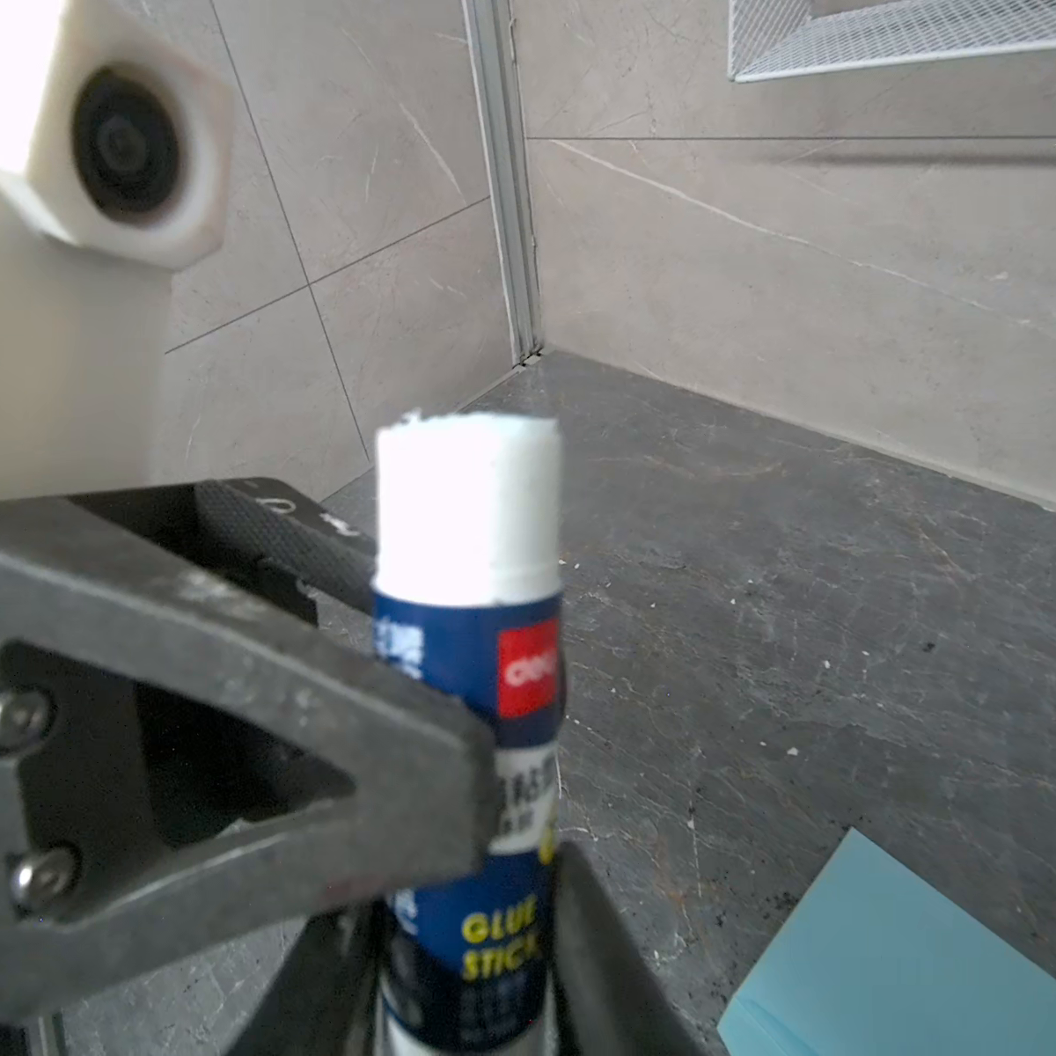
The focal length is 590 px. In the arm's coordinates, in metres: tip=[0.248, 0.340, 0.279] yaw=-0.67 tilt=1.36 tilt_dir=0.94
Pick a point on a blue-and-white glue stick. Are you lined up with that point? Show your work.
Blue-and-white glue stick: at (470, 471)
Going straight down, the gripper lands at: (459, 866)
Error right in the image ≈ 0.013 m
Error up in the image ≈ 0.013 m
Image right, in the arm's axes = (cos(yaw), sin(yaw)) = (cos(-0.67), sin(-0.67)) = (0.784, -0.621)
Image up, in the arm's axes = (-sin(yaw), cos(yaw)) = (0.621, 0.784)
Move = error right × image right + error up × image up = 0.013 × (0.784, -0.621) + 0.013 × (0.621, 0.784) = (0.018, 0.002) m
Target = tip + move = (0.248, 0.340) + (0.018, 0.002) = (0.266, 0.342) m
Length of the move = √(0.018² + 0.002²) = 0.018 m
Lined up (within 0.02 m)? 0.018 < 0.02, so yes
